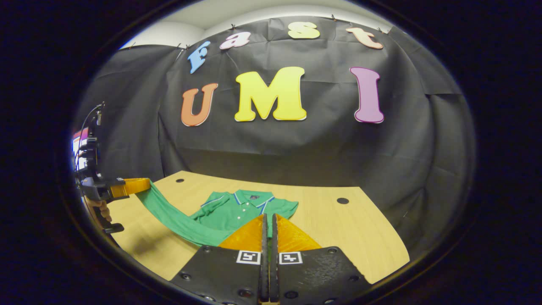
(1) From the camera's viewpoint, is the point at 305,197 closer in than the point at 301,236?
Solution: no
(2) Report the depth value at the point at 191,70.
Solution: Roughly 65.2 centimetres.
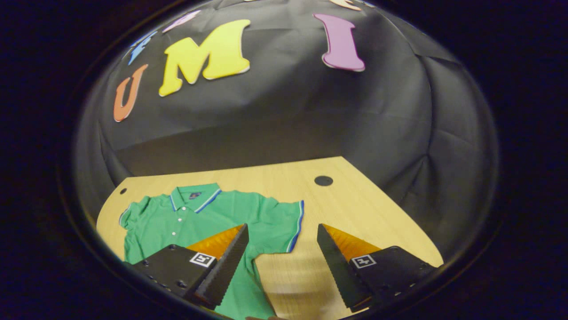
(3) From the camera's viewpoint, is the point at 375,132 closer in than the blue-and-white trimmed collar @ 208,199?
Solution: no
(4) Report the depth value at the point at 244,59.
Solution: Roughly 29.0 centimetres.
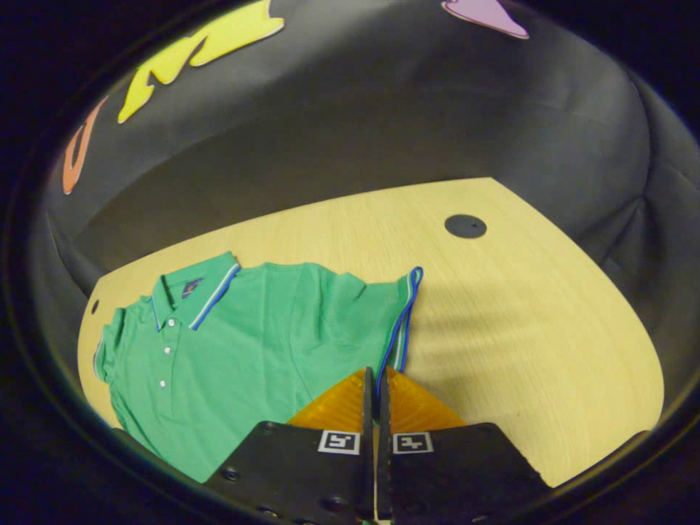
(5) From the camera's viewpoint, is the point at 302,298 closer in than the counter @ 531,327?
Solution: no
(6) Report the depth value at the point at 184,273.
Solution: Roughly 29.2 centimetres.
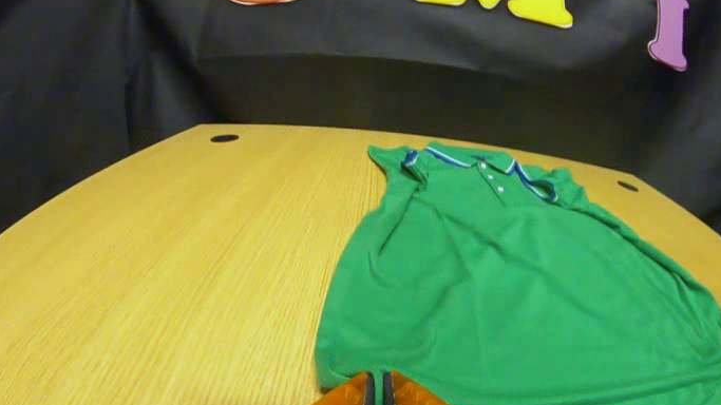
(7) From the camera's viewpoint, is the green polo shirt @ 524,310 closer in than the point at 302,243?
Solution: yes
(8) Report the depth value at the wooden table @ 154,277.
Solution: Roughly 22.5 centimetres.
